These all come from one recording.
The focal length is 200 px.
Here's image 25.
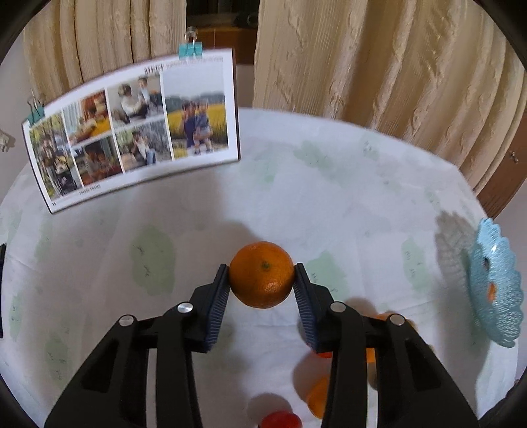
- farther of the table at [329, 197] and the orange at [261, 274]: the table
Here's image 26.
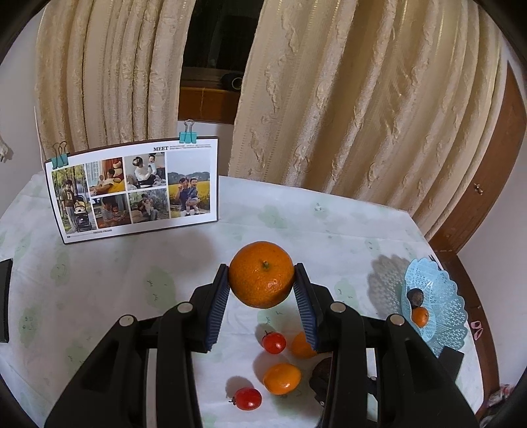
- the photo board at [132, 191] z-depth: 0.26 m
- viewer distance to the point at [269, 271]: 0.11 m
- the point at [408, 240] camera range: 0.44 m
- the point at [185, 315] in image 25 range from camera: 0.07 m
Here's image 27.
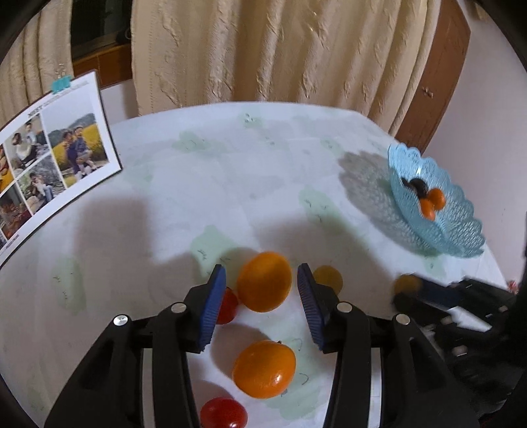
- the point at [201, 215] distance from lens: 0.19 m
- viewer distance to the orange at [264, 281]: 0.12 m
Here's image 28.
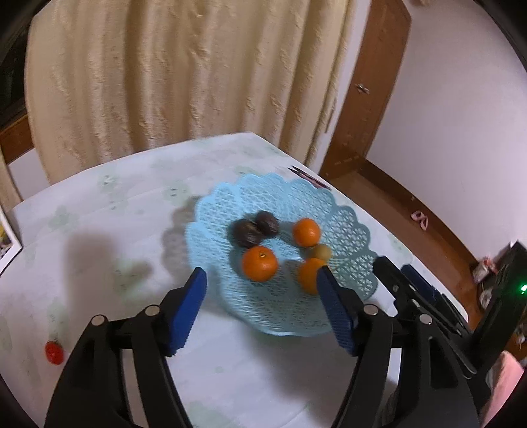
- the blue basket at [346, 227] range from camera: 0.26 m
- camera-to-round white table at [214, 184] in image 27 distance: 0.22 m
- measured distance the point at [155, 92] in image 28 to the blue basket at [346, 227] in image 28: 0.63 m
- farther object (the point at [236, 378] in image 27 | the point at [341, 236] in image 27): the point at [341, 236] in image 27
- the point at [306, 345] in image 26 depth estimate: 0.19 m
